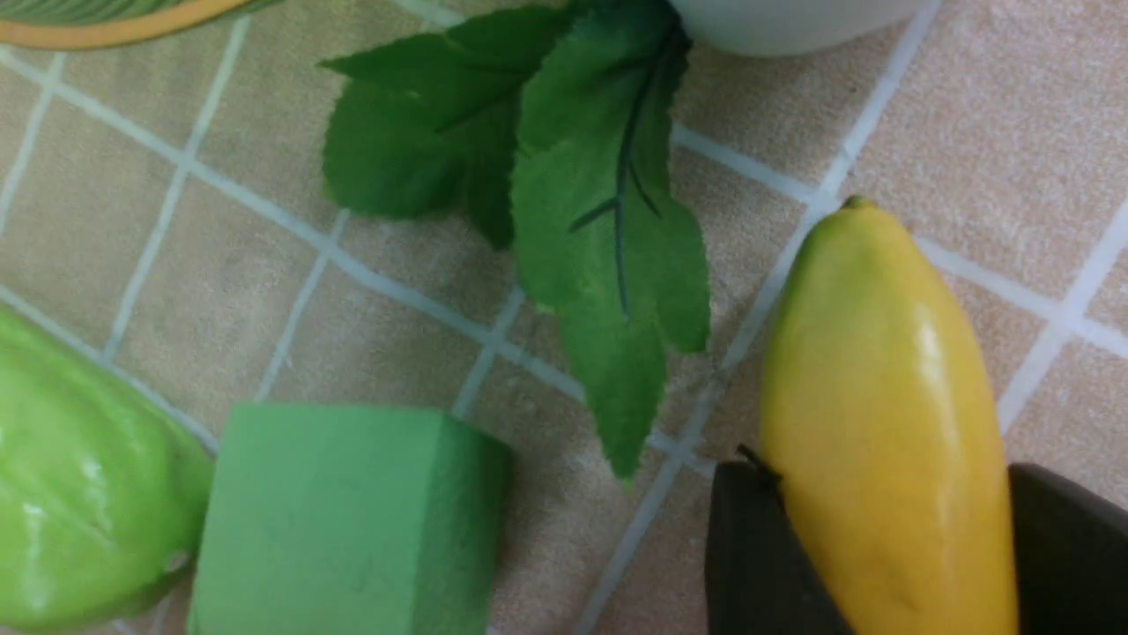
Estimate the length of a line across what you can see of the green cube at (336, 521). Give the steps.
Actual span ≈ 4.6 cm
Edge pixels: (207, 518), (502, 527)
Span in the image = √((502 − 207)² + (527 − 518)²) = 295 px
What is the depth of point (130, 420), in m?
0.14
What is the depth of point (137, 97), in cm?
16.1
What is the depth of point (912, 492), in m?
0.09
